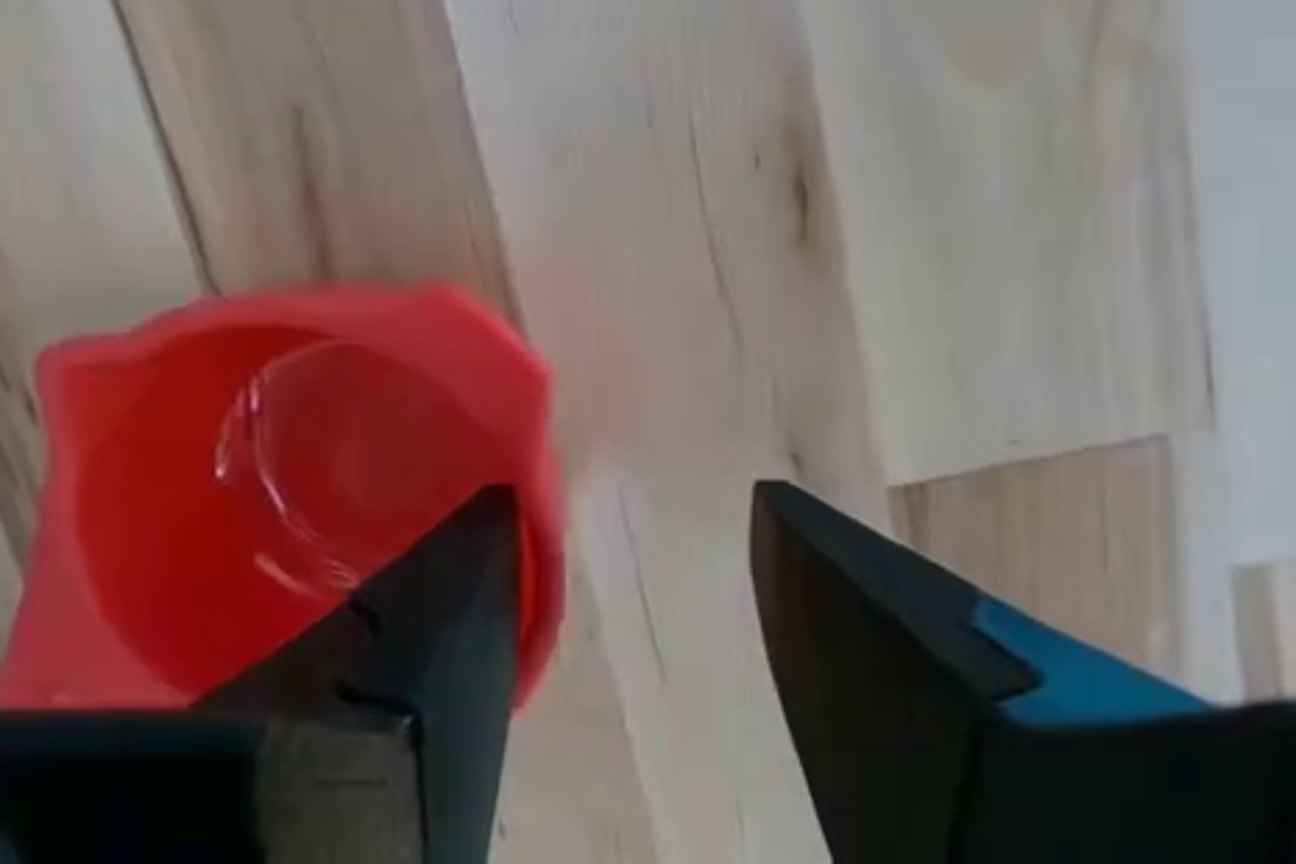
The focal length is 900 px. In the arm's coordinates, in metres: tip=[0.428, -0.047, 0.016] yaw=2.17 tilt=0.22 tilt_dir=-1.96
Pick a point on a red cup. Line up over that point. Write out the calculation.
Red cup: pixel (280, 427)
Spot straight below the gripper: (651, 469)
Gap right in the image ≈ -0.053 m
Gap up in the image ≈ 0.006 m
Image right, in the arm's axes = (cos(yaw), sin(yaw)) = (cos(2.17), sin(2.17)) = (-0.564, 0.826)
Image up, in the arm's axes = (-sin(yaw), cos(yaw)) = (-0.826, -0.564)
Move = gap right × image right + gap up × image up = -0.053 × (-0.564, 0.826) + 0.006 × (-0.826, -0.564) = (0.025, -0.047) m
Goal = tip + move = (0.428, -0.047) + (0.025, -0.047) = (0.453, -0.094) m
Length of the move = √(0.025² + (-0.047)²) = 0.053 m
Lined up already (within 0.02 m)? 0.053 ≥ 0.02, so no
